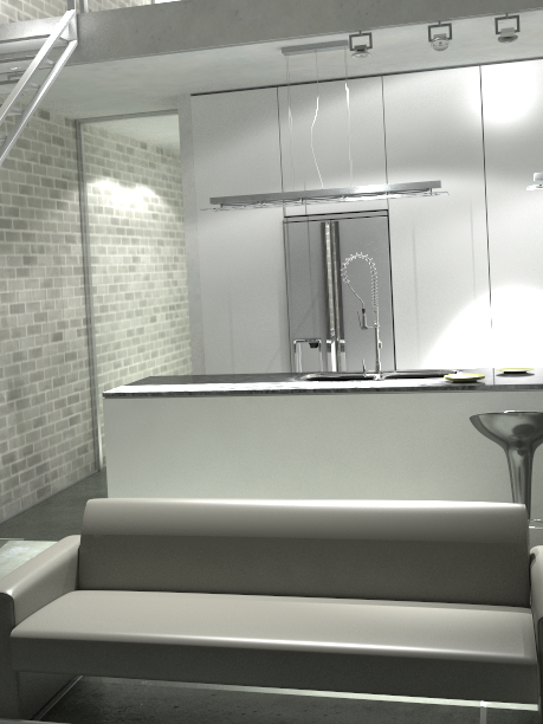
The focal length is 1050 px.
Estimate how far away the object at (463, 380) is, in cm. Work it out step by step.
Opposite edges: (444, 379), (481, 380)
Real span ≈ 20.3 cm
Span in the image = √((481 - 444)² + (380 - 379)²) = 37 px
Depth = focal length · real span / span in the image = 1050 · 20.3 / 37 = 576.1 cm
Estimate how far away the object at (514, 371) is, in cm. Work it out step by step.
Opposite edges: (494, 372), (534, 371)
Real span ≈ 22.7 cm
Span in the image = √((534 - 494)² + (372 - 371)²) = 40 px
Depth = focal length · real span / span in the image = 1050 · 22.7 / 40 = 595.9 cm
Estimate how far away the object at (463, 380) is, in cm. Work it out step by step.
Opposite edges: (445, 380), (482, 380)
Real span ≈ 20.1 cm
Span in the image = 482 - 445 = 37 px
Depth = focal length · real span / span in the image = 1050 · 20.1 / 37 = 570.4 cm
